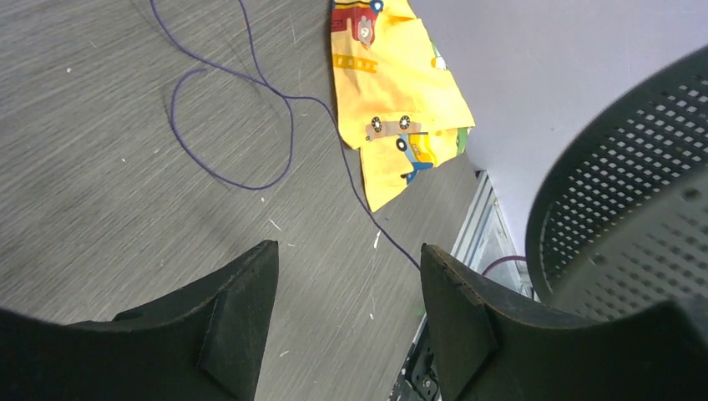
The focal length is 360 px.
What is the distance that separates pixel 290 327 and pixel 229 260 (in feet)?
0.295

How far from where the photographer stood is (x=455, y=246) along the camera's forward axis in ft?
1.907

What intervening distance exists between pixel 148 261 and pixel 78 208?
0.051 m

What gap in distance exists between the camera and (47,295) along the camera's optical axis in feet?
0.650

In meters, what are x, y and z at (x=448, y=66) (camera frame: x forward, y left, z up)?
(0.579, -0.153, 0.220)

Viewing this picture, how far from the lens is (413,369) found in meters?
0.461

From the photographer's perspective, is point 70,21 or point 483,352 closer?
point 483,352

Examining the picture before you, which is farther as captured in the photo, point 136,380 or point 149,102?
point 149,102

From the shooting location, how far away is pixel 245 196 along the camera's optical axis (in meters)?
0.295

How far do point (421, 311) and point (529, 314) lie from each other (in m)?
0.445

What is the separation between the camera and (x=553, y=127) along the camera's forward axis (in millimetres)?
572

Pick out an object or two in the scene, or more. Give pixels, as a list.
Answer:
- thin dark purple cable (173, 104)

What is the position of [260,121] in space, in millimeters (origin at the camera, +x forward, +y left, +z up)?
(309, 80, 70)

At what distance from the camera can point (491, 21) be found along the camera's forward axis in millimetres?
508

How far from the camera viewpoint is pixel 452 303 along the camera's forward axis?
98 millimetres

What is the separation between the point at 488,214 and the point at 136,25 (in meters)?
0.618

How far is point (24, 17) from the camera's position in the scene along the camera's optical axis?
7.72 inches

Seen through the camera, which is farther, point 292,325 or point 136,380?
point 292,325
